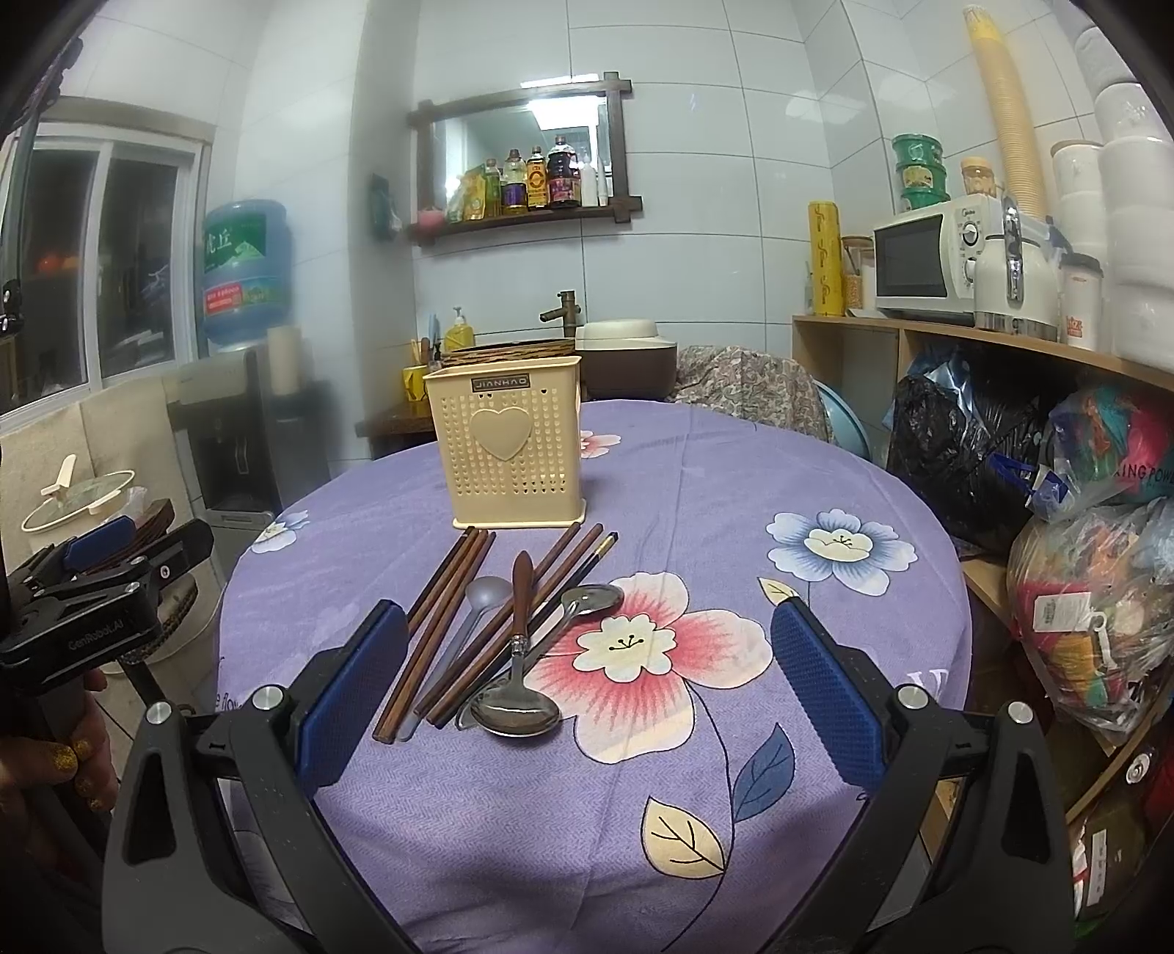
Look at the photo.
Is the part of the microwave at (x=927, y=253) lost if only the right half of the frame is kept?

no

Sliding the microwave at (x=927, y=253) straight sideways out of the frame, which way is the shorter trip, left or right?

right

